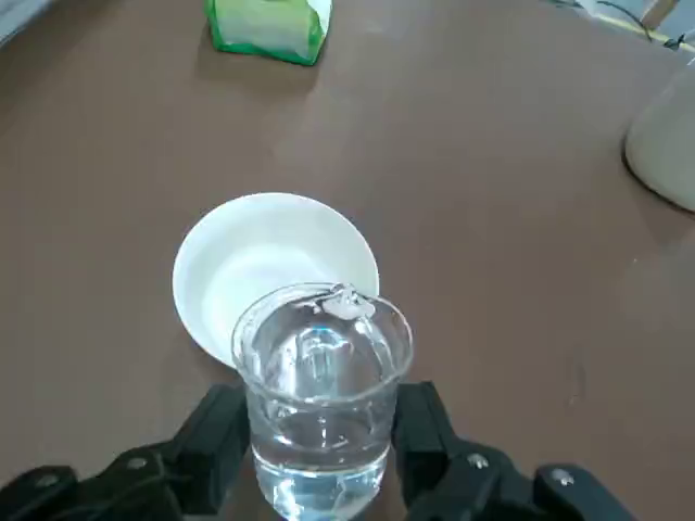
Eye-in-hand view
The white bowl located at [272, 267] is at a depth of 12 inches.
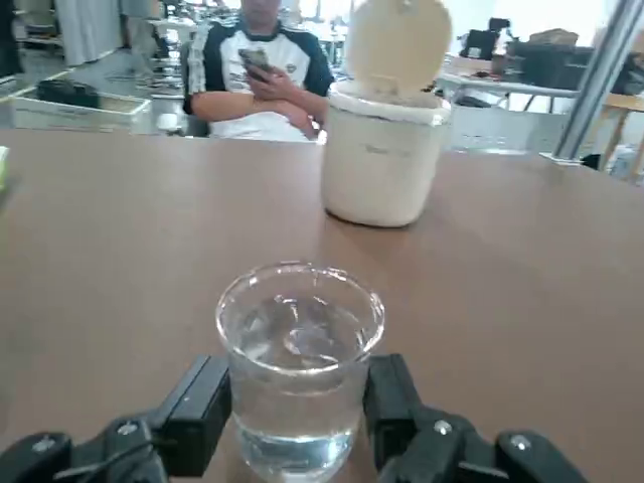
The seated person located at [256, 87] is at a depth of 46 inches.
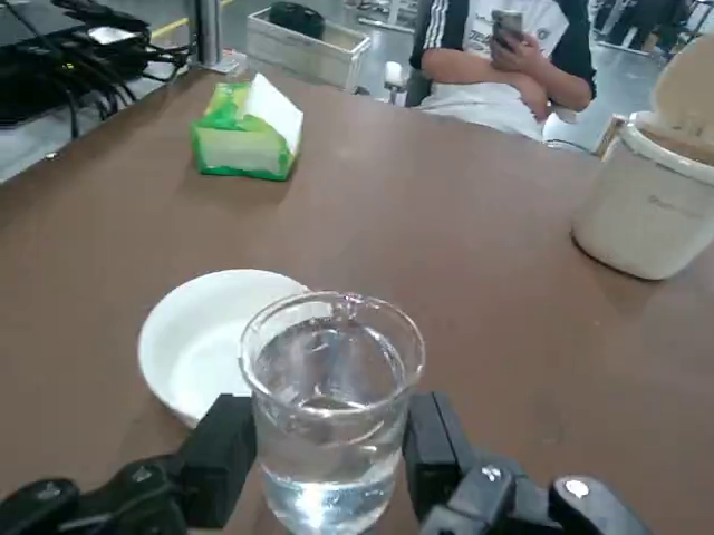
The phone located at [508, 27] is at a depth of 41 inches.
